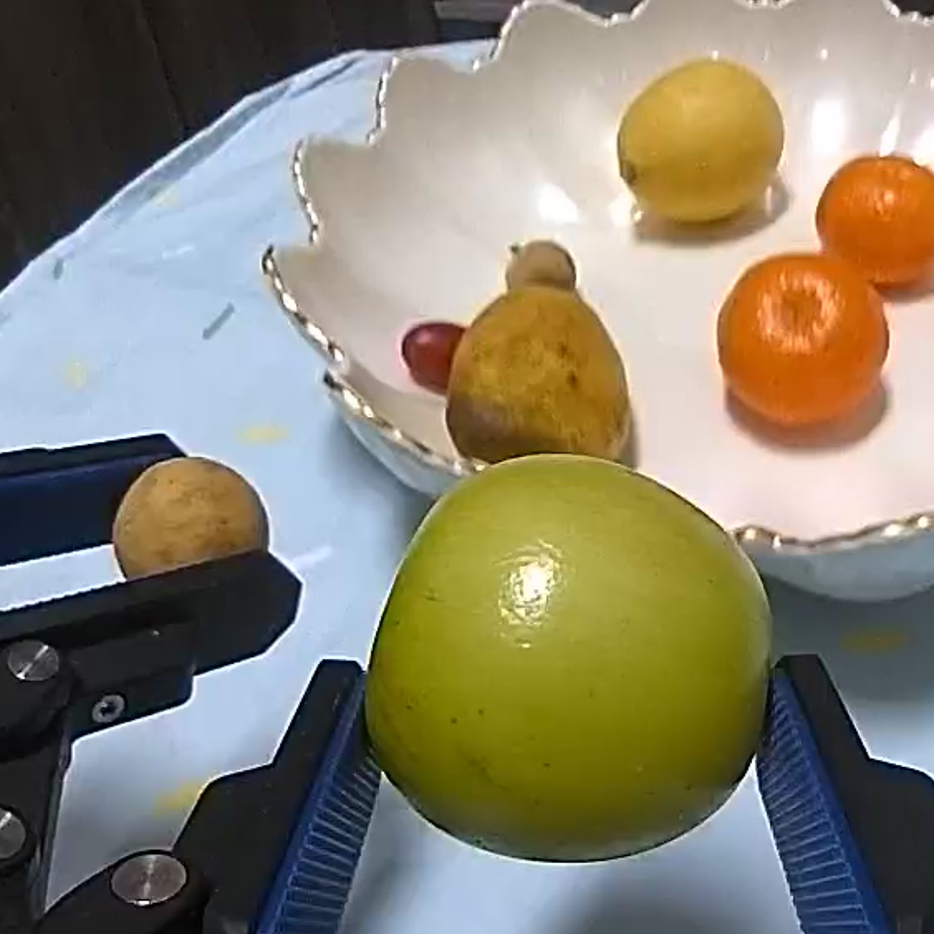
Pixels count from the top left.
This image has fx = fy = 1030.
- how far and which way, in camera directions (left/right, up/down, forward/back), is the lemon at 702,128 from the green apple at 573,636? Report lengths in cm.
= right by 4, up by 11, forward by 23
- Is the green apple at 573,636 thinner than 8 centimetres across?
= yep
